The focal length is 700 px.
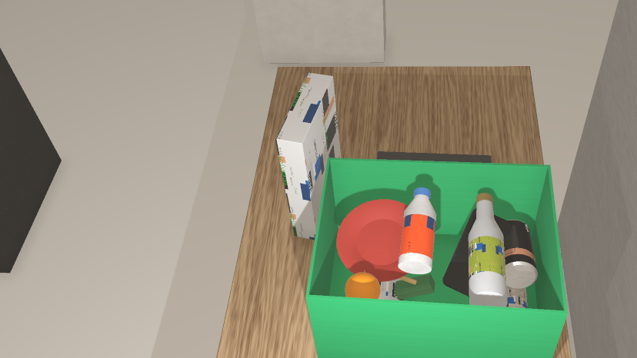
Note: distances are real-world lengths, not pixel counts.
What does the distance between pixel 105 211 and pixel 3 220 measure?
0.331 meters

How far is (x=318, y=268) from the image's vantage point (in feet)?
3.988

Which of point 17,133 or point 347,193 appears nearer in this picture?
point 347,193

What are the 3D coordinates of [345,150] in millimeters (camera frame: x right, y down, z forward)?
(63, -65, 1615)

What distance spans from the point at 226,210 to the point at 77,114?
2.757 ft

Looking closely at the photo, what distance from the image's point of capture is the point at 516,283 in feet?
4.087

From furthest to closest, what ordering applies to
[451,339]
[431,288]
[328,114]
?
[328,114] > [431,288] > [451,339]

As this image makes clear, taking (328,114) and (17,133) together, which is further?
(17,133)

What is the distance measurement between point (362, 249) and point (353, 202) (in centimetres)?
15.2

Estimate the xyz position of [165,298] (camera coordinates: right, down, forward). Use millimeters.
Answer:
(-476, 373, 2190)

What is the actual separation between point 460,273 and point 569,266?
917 mm

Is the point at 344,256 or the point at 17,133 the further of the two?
the point at 17,133

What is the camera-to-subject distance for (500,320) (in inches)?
43.15

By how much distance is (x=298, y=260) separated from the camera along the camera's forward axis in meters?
1.428

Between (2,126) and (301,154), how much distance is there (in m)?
1.396

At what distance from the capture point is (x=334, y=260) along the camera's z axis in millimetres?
1417

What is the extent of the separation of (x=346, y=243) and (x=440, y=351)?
247mm

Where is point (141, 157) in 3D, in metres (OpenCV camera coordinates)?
(-0.659, -0.081, 2.603)

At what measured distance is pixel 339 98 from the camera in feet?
5.682

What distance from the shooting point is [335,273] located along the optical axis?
139.7cm

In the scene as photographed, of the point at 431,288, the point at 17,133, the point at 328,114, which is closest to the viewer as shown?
the point at 431,288

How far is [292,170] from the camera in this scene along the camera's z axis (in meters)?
1.303

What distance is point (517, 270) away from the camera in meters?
1.227
